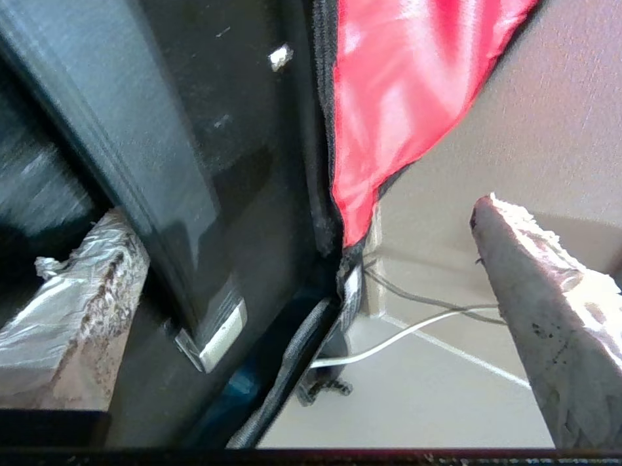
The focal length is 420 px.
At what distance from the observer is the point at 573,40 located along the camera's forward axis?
295 mm

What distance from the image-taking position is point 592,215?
38.7cm

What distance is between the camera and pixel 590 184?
367 mm

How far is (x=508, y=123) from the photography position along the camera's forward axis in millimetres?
364

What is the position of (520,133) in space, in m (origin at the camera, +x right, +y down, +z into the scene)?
(0.174, -0.083, 0.366)

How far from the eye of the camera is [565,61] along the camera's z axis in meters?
0.31

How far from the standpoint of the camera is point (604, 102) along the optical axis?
0.31 meters

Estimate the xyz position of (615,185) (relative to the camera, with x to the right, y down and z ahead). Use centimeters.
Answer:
(24.3, -3.8, 35.5)

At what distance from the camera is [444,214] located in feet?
1.62

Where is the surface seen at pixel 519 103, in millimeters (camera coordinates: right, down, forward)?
(164, -103, 346)

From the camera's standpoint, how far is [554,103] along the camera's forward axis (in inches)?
13.07

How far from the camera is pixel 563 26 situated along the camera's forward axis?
292mm
